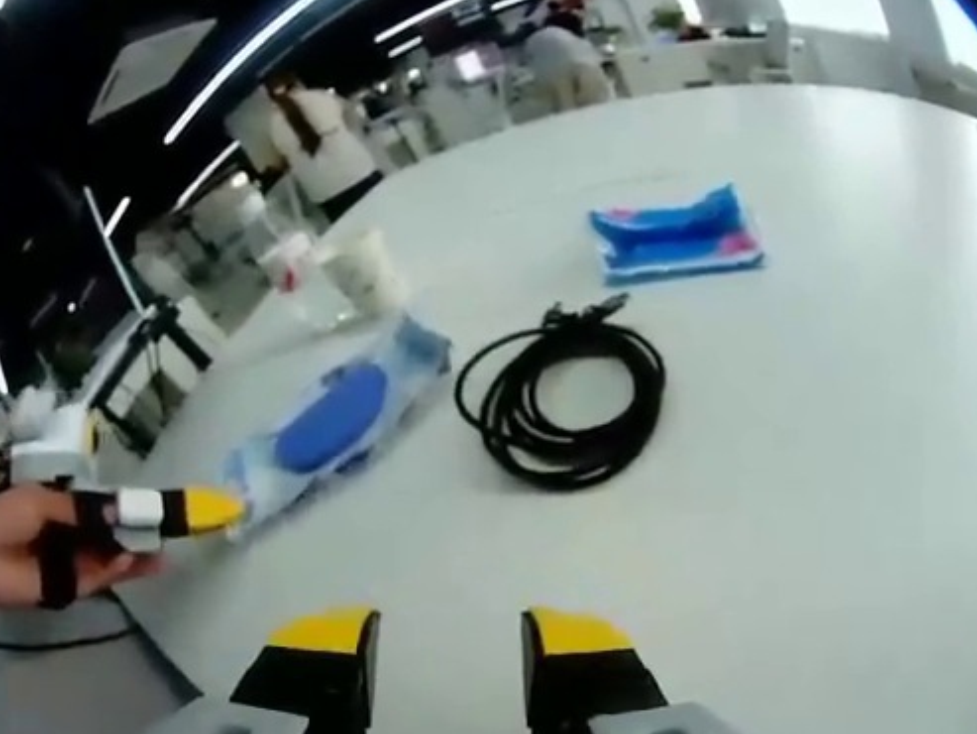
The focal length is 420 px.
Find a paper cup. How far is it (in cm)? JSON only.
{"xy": [355, 262], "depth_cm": 36.8}
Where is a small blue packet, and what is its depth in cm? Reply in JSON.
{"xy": [351, 411], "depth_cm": 29.3}
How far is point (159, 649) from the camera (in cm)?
25.2
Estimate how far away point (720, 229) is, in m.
0.241
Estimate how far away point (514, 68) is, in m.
2.227
